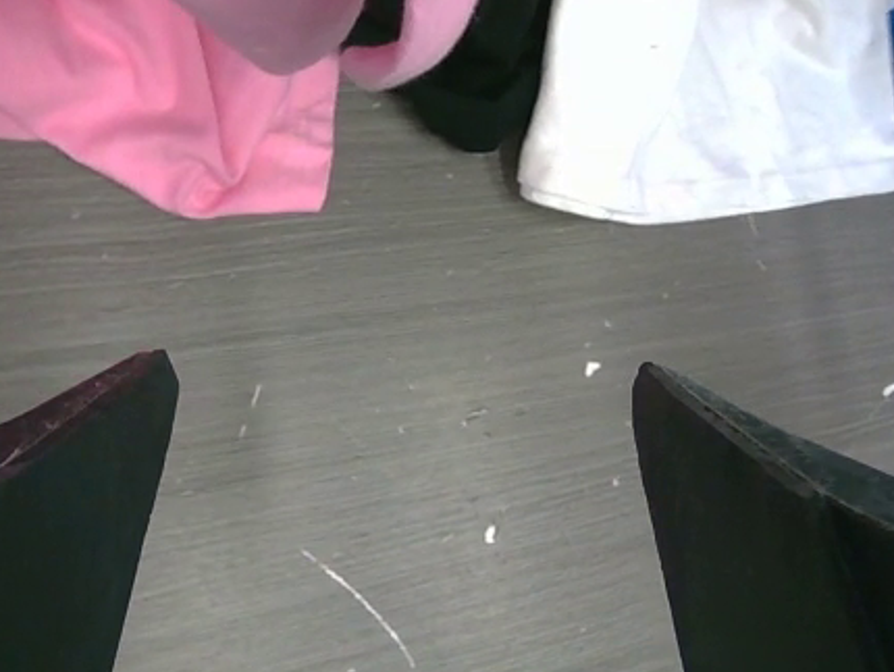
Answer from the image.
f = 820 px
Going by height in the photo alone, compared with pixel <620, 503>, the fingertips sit higher.
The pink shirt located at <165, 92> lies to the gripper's left.
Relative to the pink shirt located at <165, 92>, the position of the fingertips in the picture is lower.
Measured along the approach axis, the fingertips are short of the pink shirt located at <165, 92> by 22.3 cm.
